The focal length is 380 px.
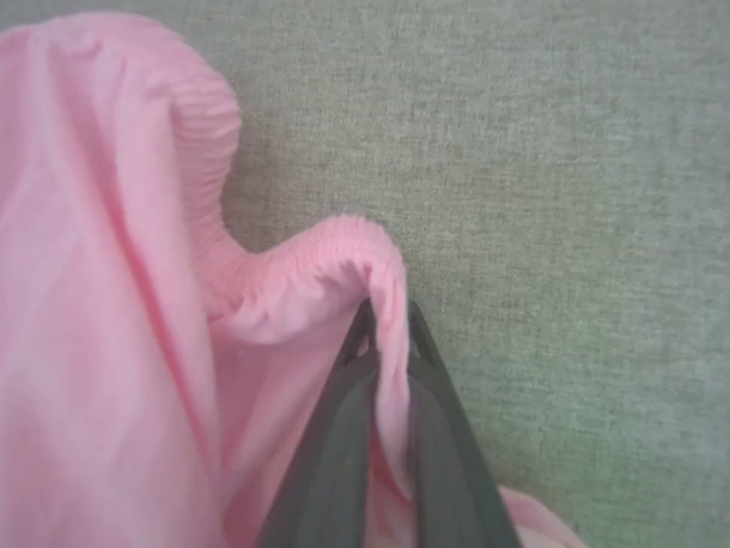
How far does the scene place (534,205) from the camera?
0.316ft

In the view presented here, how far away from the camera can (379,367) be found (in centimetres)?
8.1

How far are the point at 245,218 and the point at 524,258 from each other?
8.2 centimetres

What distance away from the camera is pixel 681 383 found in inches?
3.33

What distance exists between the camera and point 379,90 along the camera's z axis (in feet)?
0.36

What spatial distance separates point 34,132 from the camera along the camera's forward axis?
0.12 meters

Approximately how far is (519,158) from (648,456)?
0.260 ft

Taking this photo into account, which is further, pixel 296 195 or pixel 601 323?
pixel 296 195

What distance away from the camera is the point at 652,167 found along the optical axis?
0.09 meters

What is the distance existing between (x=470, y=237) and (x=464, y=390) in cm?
4.0

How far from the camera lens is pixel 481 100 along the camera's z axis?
0.335ft

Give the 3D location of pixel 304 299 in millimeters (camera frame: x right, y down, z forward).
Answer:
(-16, 7, 99)

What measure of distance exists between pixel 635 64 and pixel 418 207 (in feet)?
0.22

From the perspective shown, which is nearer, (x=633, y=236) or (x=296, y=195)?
(x=633, y=236)

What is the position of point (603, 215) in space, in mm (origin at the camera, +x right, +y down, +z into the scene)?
(60, -15, 92)

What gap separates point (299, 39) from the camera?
0.12 m

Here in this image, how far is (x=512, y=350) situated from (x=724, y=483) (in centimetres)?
5.5

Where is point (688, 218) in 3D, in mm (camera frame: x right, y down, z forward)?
(79, -14, 87)

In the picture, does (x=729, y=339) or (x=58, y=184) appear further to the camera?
(x=58, y=184)

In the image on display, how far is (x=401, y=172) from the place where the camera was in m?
0.10

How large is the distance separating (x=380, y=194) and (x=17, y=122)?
0.12m
